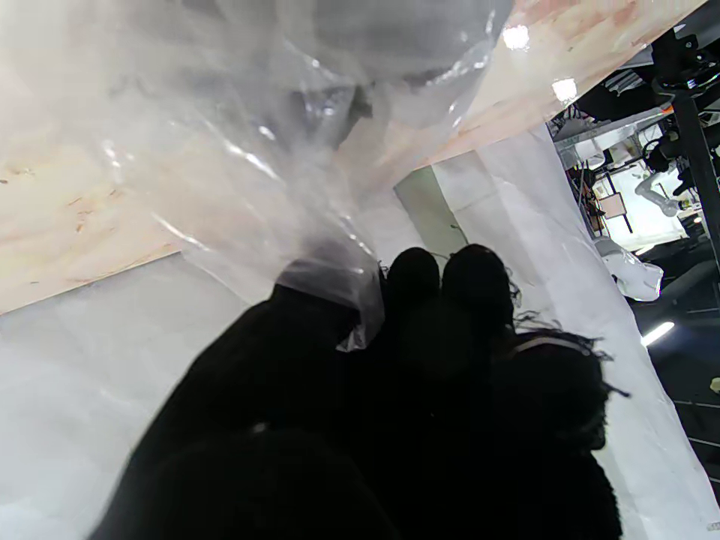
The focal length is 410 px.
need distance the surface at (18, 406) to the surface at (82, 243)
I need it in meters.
0.187 meters
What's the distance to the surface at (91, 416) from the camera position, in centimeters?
37.0 centimeters
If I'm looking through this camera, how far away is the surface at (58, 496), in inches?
13.8 inches
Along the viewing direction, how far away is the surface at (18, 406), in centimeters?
36.3 centimeters
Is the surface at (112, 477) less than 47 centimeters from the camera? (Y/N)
Y
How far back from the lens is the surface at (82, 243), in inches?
11.5 inches
